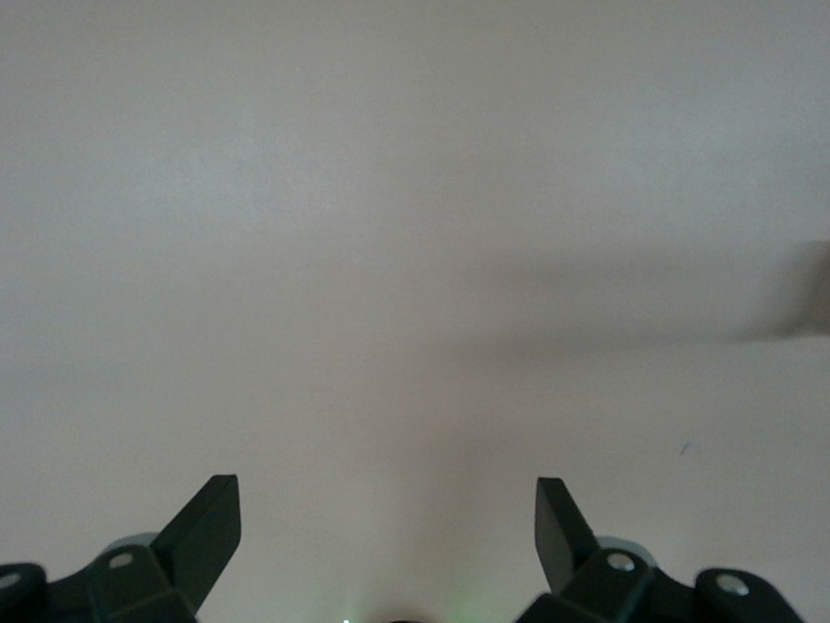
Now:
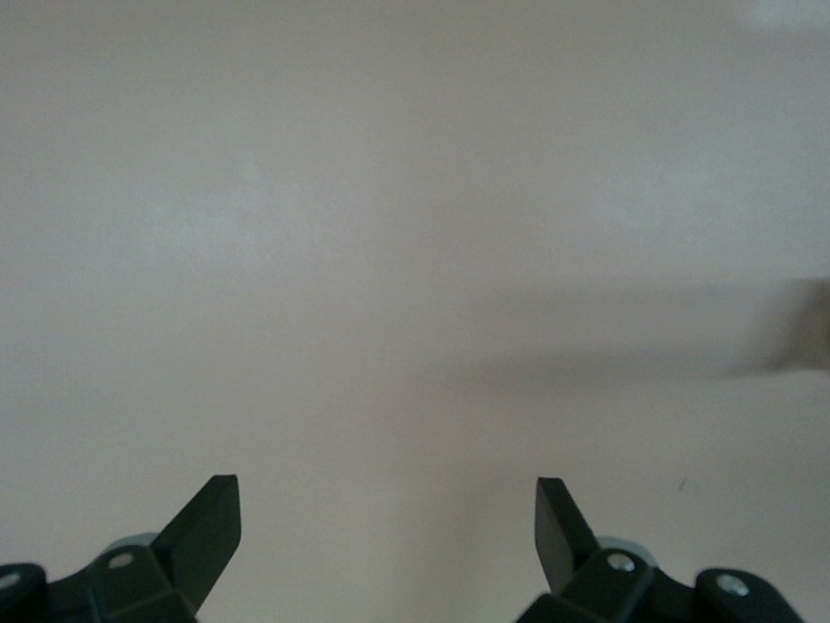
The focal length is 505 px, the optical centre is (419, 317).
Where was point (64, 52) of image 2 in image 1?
out of view
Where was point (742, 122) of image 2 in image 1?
[767, 72]
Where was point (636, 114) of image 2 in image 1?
[654, 62]
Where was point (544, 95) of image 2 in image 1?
[557, 39]
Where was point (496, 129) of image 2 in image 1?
[505, 76]
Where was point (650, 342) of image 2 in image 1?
[658, 304]
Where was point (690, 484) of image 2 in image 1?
[692, 449]
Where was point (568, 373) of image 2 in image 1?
[573, 334]
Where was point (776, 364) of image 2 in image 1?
[786, 328]
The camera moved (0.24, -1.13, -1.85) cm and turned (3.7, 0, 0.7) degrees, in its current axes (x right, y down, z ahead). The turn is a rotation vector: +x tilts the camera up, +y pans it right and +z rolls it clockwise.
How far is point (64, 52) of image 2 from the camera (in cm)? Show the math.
Match in image 1: out of view, so can't triangulate
Estimated depth ≈ 57.6 cm
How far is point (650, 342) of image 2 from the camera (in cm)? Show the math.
Match in image 1: (658, 304)
Lens distortion: small
With the camera's turn undone = (658, 304) rotated by (-3.7, 0, -0.7) degrees = (658, 334)
Shift in x = 658 - 650 = 8 px, too small to triangulate
Estimated depth ≈ 64.2 cm
